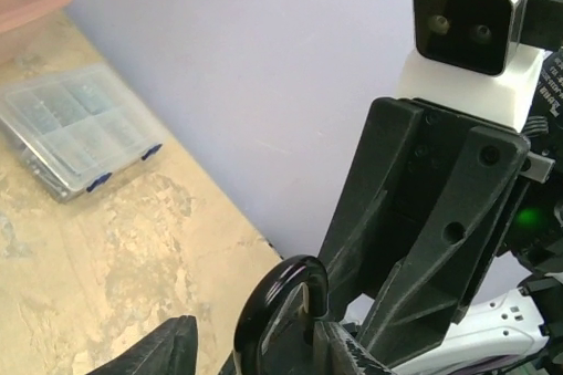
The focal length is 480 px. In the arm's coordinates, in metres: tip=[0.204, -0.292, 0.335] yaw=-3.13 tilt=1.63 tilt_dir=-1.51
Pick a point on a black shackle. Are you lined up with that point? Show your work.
Black shackle: pixel (300, 271)
Going straight down, the gripper lands at: (253, 328)
Error right in the image: about 0.002 m
Error up in the image: about 0.013 m
Image right, in the arm's axes = (cos(yaw), sin(yaw)) = (cos(-3.13), sin(-3.13)) = (-1.000, -0.012)
Image up, in the arm's axes = (-sin(yaw), cos(yaw)) = (0.012, -1.000)
Move = error right * image right + error up * image up = 0.002 * (-1.000, -0.012) + 0.013 * (0.012, -1.000) = (-0.002, -0.013) m
Goal = tip + move = (0.204, -0.292) + (-0.002, -0.013) = (0.202, -0.305) m
Distance to move = sqrt((-0.002)^2 + (-0.013)^2) = 0.013 m
Lined up (within 0.02 m)? 0.013 < 0.02, so yes
